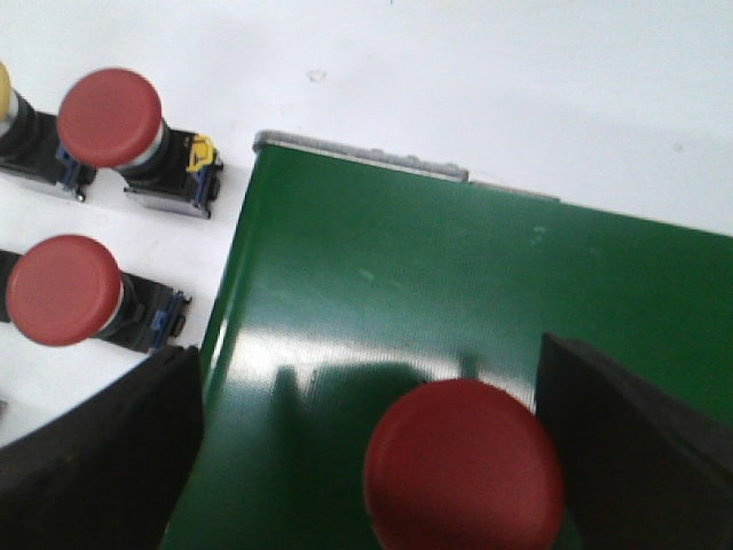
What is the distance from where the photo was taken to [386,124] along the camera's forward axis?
28.3cm

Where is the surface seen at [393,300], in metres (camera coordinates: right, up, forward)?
(0.009, -0.017, 0.191)

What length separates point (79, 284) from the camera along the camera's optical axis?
0.189 metres

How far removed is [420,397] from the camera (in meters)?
0.102

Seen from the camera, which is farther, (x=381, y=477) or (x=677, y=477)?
(x=381, y=477)

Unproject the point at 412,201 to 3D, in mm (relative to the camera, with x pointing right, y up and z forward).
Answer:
(16, 17, 198)

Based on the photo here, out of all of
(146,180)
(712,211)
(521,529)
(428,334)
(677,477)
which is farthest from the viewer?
(712,211)

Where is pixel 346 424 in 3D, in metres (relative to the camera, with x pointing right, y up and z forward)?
(-0.007, -0.056, 0.182)

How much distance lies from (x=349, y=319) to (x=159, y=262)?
0.399ft

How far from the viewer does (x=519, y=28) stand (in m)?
0.294

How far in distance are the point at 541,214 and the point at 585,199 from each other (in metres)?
0.088

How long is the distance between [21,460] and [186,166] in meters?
0.184

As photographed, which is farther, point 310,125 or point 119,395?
point 310,125

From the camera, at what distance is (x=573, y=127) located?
0.917 ft

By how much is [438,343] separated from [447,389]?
8.6 cm

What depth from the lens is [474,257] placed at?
19.4cm

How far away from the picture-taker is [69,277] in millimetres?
190

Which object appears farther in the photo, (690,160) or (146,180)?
(690,160)

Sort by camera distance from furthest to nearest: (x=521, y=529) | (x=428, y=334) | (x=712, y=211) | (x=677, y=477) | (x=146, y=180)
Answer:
(x=712, y=211) → (x=146, y=180) → (x=428, y=334) → (x=521, y=529) → (x=677, y=477)

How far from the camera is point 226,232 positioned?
27.1cm

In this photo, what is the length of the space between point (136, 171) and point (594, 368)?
7.36 inches

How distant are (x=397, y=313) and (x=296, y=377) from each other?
0.040 m

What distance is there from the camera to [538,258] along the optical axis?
19.3cm
